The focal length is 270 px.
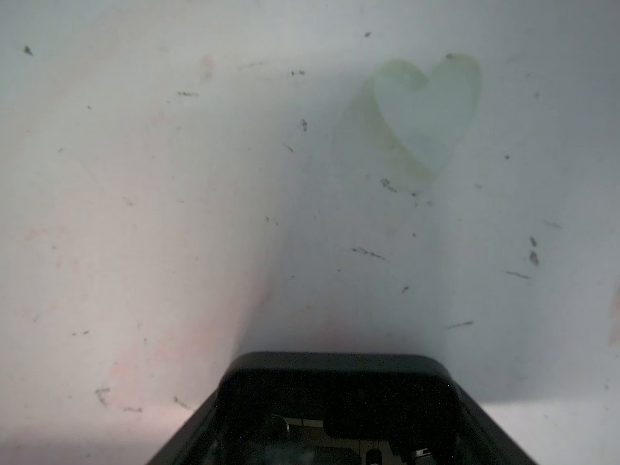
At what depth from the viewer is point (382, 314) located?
90 mm

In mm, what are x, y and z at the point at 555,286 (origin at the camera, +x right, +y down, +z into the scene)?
(84, 17, 83)

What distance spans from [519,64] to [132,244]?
137mm

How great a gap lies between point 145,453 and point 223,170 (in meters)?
0.104

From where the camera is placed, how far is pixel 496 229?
84mm

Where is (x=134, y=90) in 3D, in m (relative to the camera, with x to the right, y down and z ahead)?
(-0.055, -0.042, 0.092)

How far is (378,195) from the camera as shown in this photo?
8.7cm

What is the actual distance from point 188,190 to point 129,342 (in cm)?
5.6

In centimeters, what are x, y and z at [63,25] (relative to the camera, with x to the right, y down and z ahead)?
(-7.5, -5.9, 9.2)

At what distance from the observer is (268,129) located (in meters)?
0.089

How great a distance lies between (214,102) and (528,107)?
0.099 m

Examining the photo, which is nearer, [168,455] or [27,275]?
[168,455]

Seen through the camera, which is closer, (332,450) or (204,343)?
(332,450)

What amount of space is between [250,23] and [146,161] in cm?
5.3

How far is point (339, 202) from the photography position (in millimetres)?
88

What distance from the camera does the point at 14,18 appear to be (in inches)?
3.67

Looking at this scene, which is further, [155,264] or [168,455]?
[155,264]

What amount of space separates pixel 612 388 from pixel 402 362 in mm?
80

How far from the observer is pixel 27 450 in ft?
0.353

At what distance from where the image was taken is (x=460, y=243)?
85 mm

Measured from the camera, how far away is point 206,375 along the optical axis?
0.098 m
